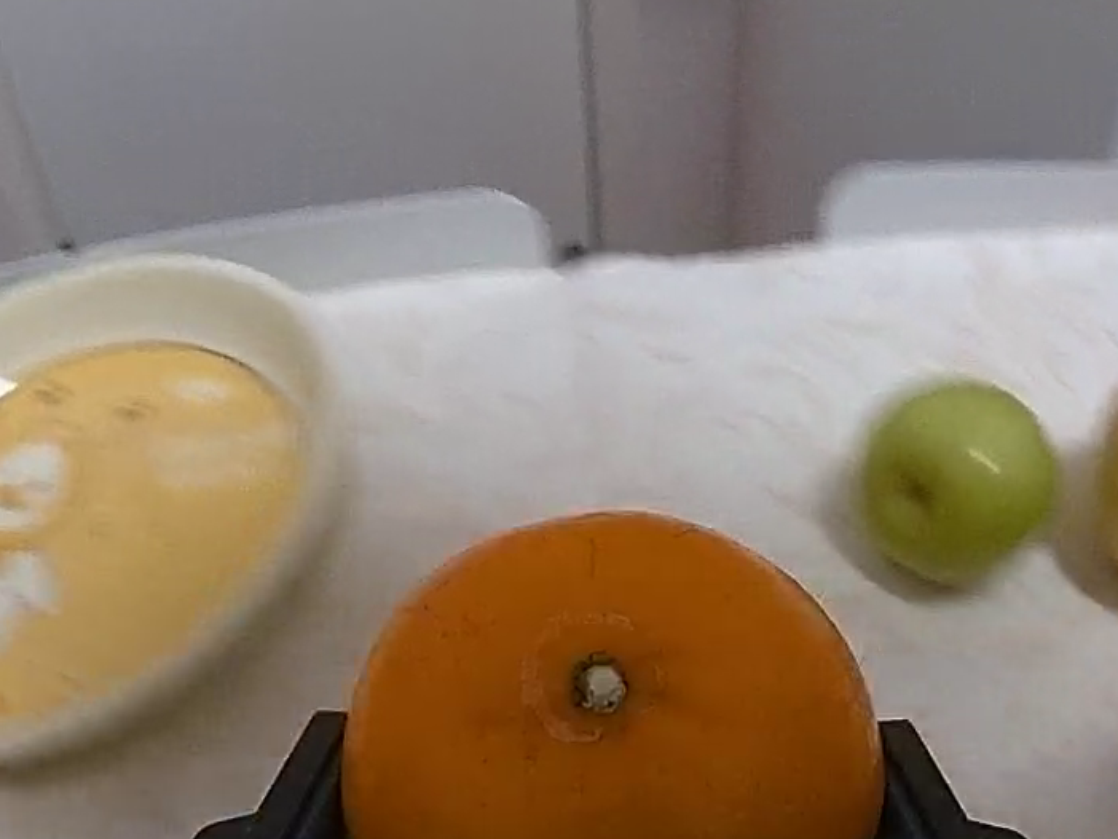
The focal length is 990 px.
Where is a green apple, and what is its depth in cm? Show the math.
Position in the image: (962, 461)
Endpoints: (892, 405), (1012, 548)
Size in the image = √((1012 − 892)² + (548 − 405)²) = 187 px
Actual size ≈ 4.7 cm
Depth = focal length × actual size ÷ size in the image = 990 × 4.7 ÷ 187 = 24.9 cm
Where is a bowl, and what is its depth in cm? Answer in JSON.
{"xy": [104, 302], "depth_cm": 31.6}
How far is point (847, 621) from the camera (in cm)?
24.9
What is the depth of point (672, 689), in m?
0.089
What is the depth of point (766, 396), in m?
0.307
